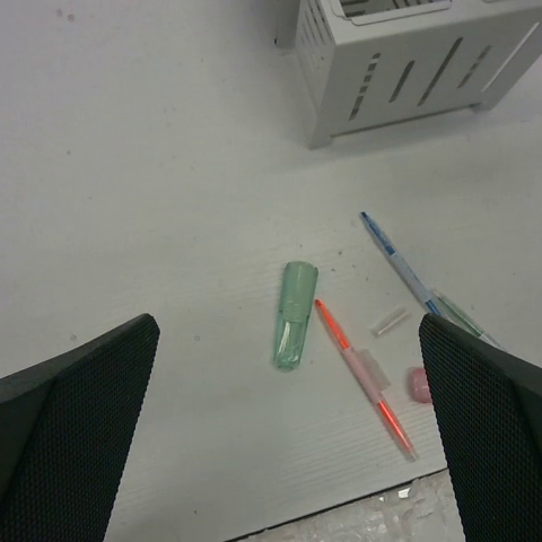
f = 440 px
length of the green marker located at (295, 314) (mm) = 85
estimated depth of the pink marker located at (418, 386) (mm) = 346
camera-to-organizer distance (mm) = 320
